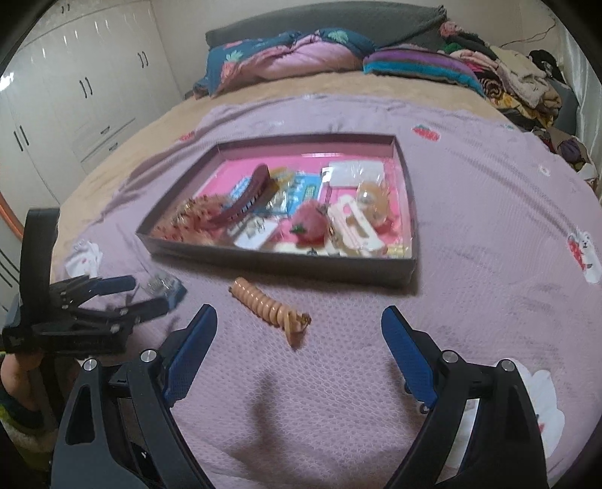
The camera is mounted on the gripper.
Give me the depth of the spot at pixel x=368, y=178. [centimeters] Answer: 26.6cm.
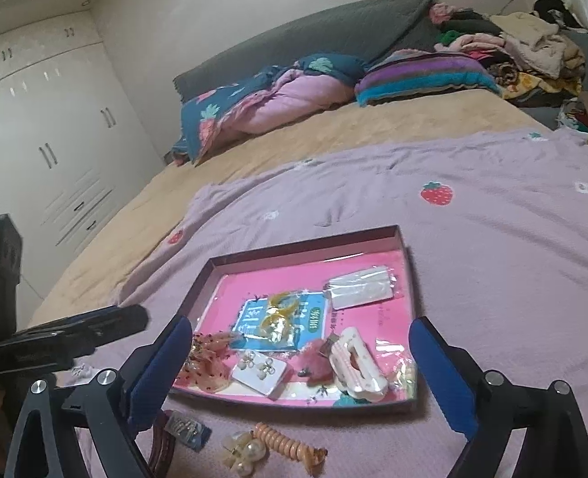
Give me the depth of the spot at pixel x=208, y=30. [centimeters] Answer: 181.3cm.
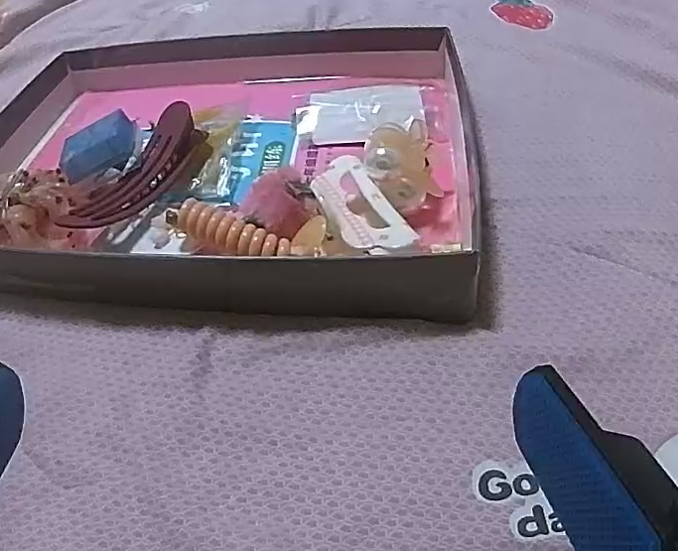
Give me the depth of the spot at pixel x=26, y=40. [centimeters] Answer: 55.0cm.
